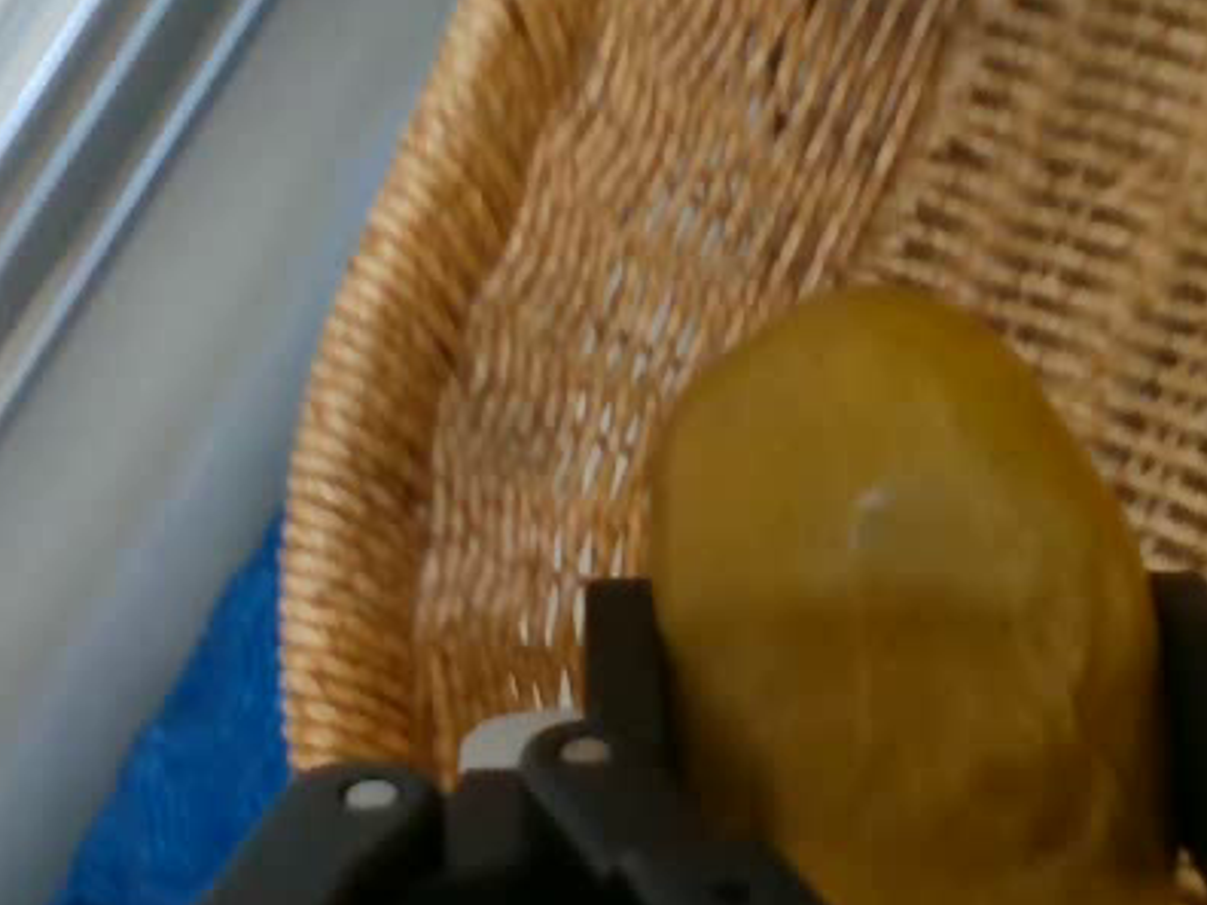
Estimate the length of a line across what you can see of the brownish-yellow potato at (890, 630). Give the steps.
True span ≈ 4.3 cm
Endpoints: (667, 646), (1151, 612)
Span in pixels = √((1151 - 667)² + (646 - 612)²) = 485 px
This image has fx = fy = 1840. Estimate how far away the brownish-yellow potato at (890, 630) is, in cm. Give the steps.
Distance from the camera = focal length × true span / span in pixels = 1840 × 4.3 / 485 = 16.3 cm
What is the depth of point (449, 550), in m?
0.239
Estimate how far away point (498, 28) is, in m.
0.229
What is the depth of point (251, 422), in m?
0.594
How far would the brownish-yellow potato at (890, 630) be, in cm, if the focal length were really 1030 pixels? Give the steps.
Distance from the camera = focal length × true span / span in pixels = 1030 × 4.3 / 485 = 9.1 cm
